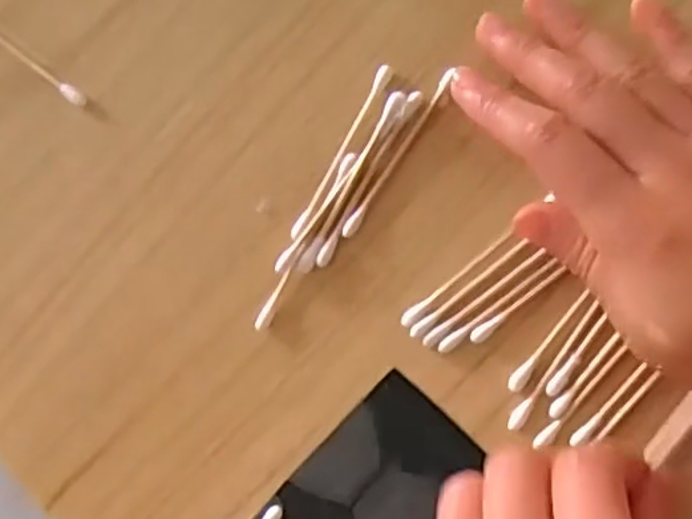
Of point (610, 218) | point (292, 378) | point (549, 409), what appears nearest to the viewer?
point (610, 218)

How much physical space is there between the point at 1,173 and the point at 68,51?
0.055 metres

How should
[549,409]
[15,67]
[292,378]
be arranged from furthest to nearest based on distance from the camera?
[15,67] → [292,378] → [549,409]

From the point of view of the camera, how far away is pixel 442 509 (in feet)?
0.781

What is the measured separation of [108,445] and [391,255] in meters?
0.126

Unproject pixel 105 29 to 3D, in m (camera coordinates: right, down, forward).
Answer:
(-0.093, -0.090, 0.324)

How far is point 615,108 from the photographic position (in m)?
0.246

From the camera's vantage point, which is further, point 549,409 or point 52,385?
point 52,385

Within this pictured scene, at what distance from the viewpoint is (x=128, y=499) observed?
30.8 cm

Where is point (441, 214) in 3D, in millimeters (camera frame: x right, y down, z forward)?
(35, -16, 286)

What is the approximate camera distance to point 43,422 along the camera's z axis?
1.049ft

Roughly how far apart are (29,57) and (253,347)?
0.147m

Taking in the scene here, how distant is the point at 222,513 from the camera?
0.984ft

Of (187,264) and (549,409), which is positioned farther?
(187,264)

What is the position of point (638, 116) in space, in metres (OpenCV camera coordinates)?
(0.091, -0.045, 0.244)

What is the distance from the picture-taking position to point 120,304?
315 millimetres

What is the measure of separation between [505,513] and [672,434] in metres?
0.071

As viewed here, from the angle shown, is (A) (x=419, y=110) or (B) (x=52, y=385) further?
(B) (x=52, y=385)

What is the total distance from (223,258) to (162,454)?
0.245ft

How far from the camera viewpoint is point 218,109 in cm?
31.0

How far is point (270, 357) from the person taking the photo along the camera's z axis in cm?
29.9

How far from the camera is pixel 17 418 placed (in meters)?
0.323

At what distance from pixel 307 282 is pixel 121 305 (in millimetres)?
73
